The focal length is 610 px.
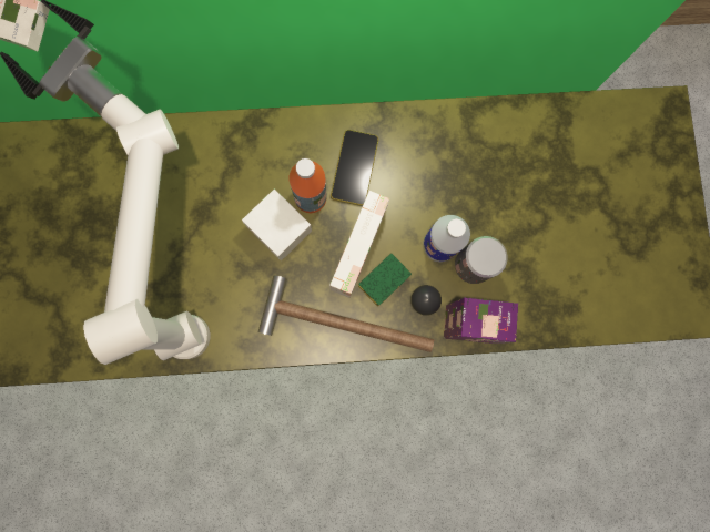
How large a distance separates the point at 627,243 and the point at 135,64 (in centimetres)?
111.0

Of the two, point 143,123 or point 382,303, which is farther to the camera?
point 382,303

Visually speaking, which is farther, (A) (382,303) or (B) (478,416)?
(B) (478,416)

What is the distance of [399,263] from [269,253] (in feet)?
0.82

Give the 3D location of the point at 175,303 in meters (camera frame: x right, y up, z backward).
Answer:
(-0.338, -0.070, -1.154)

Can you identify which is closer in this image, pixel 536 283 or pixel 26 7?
pixel 26 7

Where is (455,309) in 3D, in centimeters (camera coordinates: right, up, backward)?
(17.5, -7.6, -106.7)

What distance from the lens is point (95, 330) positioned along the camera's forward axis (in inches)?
29.94

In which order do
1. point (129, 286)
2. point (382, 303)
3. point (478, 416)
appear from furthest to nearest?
point (478, 416)
point (382, 303)
point (129, 286)

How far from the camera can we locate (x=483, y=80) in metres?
1.57

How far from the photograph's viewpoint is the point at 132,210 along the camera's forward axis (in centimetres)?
84.3

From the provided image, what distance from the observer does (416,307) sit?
3.686 ft

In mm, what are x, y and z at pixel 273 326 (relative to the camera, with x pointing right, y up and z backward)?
(-151, -112, -1134)

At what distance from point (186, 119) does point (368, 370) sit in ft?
3.18

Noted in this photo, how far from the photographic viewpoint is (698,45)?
2036 mm

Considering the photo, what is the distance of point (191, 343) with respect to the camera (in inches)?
40.71

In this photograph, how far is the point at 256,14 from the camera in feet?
3.92

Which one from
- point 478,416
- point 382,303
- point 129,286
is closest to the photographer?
point 129,286

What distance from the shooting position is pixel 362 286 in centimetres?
113.2

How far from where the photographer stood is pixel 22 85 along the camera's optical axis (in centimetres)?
92.9

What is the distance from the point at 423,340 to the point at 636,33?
869mm

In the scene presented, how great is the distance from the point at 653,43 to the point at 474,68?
0.92 metres

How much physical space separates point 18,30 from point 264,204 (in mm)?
464
